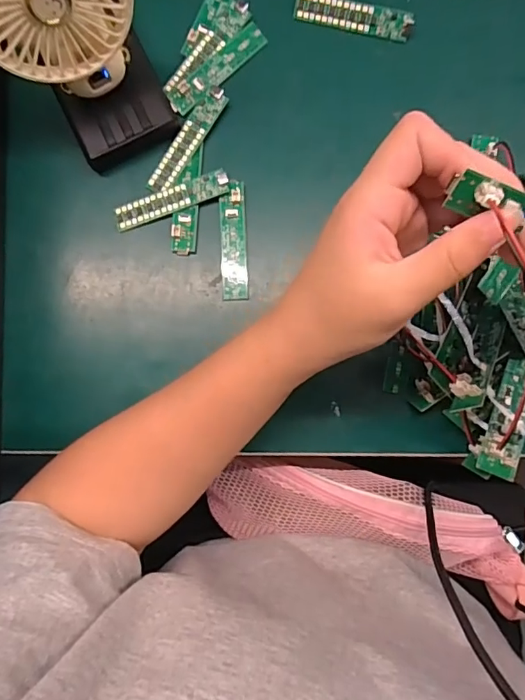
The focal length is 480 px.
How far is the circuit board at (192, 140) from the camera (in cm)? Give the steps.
Opposite edges: (220, 89), (156, 192)
Actual span ≈ 8.6 cm
Span in the image = sqrt((220 - 156)^2 + (192 - 89)^2) = 121 px
Depth = focal length * actual span / span in the image = 480 * 8.6 / 121 = 34.1 cm
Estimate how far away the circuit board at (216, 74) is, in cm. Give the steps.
Opposite edges: (172, 107), (261, 32)
Actual span ≈ 8.4 cm
Span in the image = sqrt((261 - 172)^2 + (107 - 32)^2) = 116 px
Depth = focal length * actual span / span in the image = 480 * 8.4 / 116 = 34.8 cm
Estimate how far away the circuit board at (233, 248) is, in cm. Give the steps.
Opposite edges: (230, 181), (235, 300)
Actual span ≈ 8.3 cm
Span in the image = sqrt((235 - 230)^2 + (300 - 181)^2) = 119 px
Depth = focal length * actual span / span in the image = 480 * 8.3 / 119 = 33.5 cm
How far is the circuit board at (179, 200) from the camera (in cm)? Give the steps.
Opposite edges: (116, 221), (229, 179)
Actual span ≈ 8.4 cm
Span in the image = sqrt((229 - 116)^2 + (221 - 179)^2) = 121 px
Depth = focal length * actual span / span in the image = 480 * 8.4 / 121 = 33.3 cm
